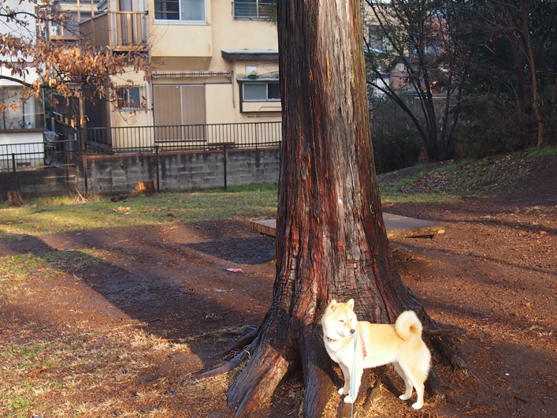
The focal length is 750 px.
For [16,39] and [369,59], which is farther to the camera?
[369,59]

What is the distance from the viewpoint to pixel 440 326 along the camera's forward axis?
576 centimetres

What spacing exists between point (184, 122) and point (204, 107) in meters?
0.96

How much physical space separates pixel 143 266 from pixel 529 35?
12916mm

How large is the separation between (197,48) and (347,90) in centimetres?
2521

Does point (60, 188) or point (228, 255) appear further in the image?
point (60, 188)

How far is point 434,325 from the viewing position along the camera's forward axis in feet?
17.7

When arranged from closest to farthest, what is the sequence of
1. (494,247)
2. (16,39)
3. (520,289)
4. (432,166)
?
(520,289) < (494,247) < (16,39) < (432,166)

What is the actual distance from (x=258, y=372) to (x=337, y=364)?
533mm

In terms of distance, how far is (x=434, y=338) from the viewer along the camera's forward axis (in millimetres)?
5130

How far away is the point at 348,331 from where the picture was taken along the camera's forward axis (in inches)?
164

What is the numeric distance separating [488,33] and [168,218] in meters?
10.4

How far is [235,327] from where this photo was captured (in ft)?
21.5

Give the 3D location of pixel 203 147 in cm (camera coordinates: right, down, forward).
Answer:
(-270, -224, 2808)

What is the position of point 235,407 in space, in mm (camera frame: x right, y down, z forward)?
(-272, 1276, 4821)

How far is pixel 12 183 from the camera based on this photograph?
21.2 m

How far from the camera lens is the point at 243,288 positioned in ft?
27.2

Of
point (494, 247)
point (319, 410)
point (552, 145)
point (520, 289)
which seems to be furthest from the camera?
point (552, 145)

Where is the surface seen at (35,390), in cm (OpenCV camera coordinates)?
(-175, 131, 557)

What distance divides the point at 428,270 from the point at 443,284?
53cm

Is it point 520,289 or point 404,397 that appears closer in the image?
point 404,397

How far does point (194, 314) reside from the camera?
735 centimetres

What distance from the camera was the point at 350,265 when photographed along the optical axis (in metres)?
5.09
